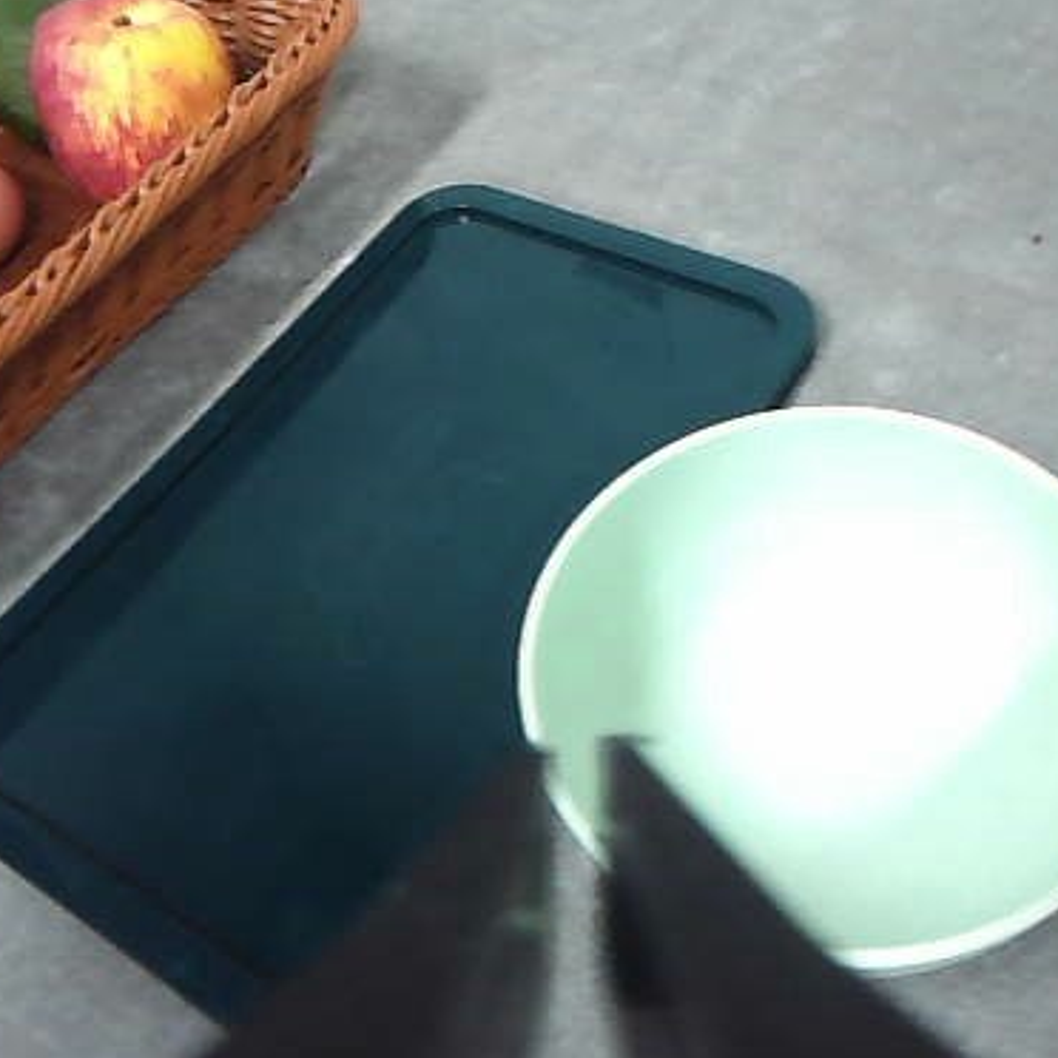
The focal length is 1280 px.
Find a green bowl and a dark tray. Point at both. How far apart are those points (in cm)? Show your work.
Green bowl: at (863, 627), depth ≈ 34.6 cm
Dark tray: at (248, 692), depth ≈ 35.4 cm
Difference in the image plane ≈ 16.8 cm
Depth difference = 35.4 - 34.6 = 0.8 cm
Total distance = sqrt(difference in the image plane^2 + depth difference^2) = sqrt(16.8^2 + 0.8^2) = 16.8 cm
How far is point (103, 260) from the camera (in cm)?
37.7
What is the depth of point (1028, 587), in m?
0.319
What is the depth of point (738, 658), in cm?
34.5
